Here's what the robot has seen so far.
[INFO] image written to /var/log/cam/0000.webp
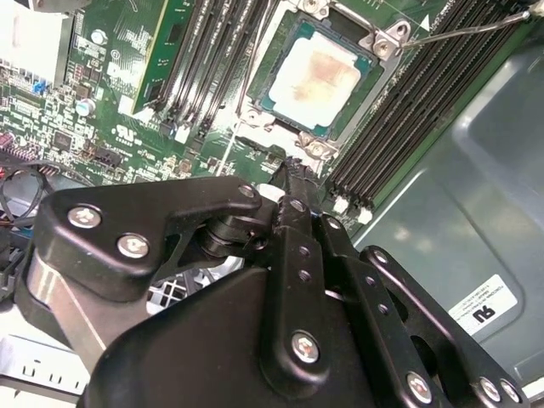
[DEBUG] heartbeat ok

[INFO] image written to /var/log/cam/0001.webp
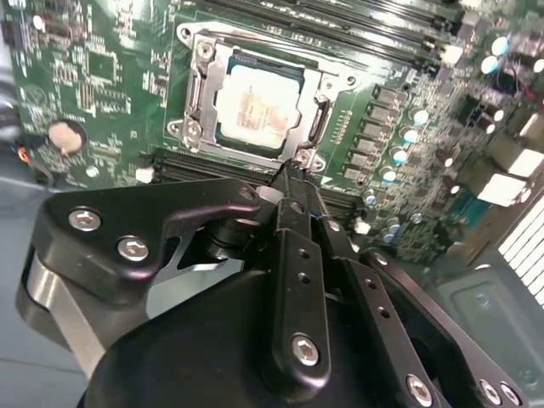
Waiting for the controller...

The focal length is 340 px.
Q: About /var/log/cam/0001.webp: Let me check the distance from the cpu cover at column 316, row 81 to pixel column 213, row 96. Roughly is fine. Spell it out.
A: Fifty-eight millimetres.
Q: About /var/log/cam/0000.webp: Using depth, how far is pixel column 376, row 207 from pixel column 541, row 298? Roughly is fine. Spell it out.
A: One hundred twenty-eight millimetres.
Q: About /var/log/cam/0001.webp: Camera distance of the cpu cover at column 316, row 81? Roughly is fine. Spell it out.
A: One hundred eighty-three millimetres.
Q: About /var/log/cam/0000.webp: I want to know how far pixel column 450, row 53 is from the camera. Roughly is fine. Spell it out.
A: One hundred eighty-eight millimetres.
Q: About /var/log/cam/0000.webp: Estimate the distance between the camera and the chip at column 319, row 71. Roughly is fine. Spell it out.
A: One hundred ninety millimetres.
